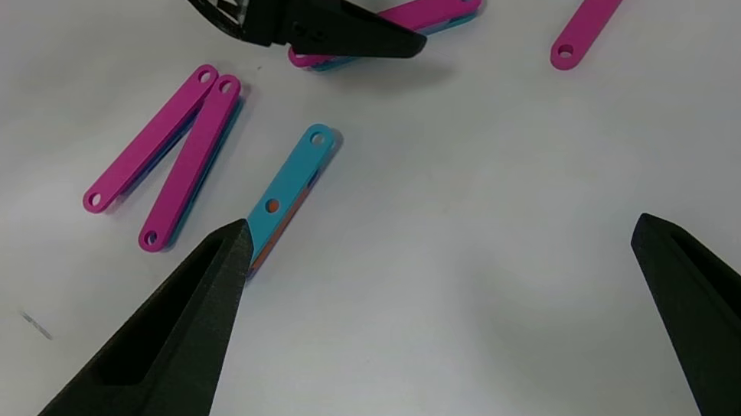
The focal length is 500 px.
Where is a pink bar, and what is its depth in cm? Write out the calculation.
Location: (212, 119)
Endpoints: (148, 251), (233, 76)
Size in pixels = √((233 − 148)² + (251 − 76)²) = 195 px
True size ≈ 13.0 cm
Depth = focal length × true size / size in pixels = 500 × 13.0 / 195 = 33.3 cm
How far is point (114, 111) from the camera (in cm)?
36.4
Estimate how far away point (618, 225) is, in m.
0.269
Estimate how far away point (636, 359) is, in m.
0.250
